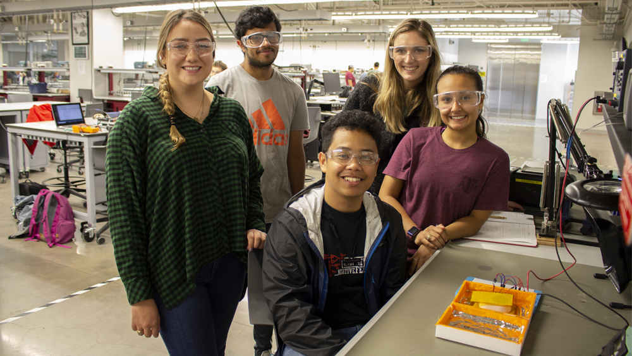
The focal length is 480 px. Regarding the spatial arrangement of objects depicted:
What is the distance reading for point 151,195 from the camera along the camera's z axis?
4.14ft

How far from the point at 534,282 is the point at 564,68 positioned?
1743cm

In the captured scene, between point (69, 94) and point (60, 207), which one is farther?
point (69, 94)

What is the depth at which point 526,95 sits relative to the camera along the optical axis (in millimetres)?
16797

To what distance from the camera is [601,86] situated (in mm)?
13047

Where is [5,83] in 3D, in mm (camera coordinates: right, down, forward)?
(-8176, -2479, 12664)

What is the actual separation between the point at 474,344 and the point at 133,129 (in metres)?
0.97

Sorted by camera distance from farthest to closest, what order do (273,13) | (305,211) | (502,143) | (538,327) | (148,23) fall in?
(148,23) → (502,143) → (273,13) → (305,211) → (538,327)

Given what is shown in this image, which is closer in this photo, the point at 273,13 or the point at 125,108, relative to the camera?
the point at 125,108

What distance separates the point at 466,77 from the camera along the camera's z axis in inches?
67.4

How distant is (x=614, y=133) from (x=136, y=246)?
130 cm

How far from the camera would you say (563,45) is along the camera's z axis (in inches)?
642

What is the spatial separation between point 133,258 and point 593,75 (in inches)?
574

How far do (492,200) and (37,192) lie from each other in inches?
180

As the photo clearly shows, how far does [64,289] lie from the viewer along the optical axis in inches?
125

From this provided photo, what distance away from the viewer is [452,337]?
1093 mm

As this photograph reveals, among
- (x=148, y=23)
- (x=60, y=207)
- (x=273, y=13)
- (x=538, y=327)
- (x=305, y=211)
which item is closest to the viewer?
(x=538, y=327)

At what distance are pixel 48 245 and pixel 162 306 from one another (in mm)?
3212

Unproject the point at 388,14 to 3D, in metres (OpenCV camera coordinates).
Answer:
(1.50, -3.39, 9.98)

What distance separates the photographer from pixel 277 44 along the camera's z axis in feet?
6.15

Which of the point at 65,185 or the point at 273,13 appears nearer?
the point at 273,13

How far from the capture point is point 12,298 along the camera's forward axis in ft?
9.98

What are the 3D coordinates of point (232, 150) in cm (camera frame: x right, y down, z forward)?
(-24, -8, 139)
